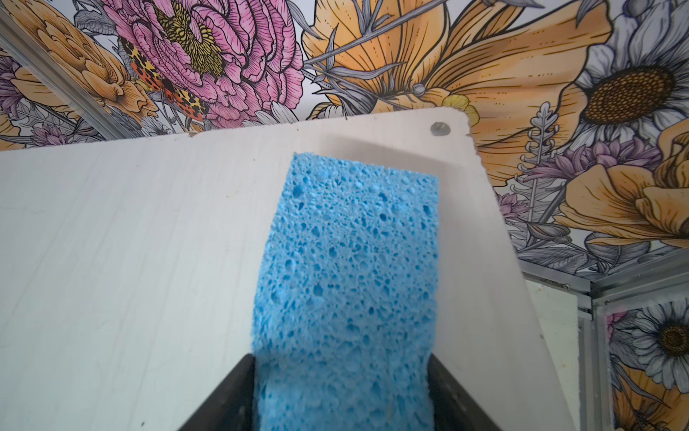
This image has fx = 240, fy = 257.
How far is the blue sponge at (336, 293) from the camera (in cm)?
9.2
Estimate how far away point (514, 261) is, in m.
0.113
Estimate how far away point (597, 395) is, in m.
0.383
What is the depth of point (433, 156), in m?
0.146
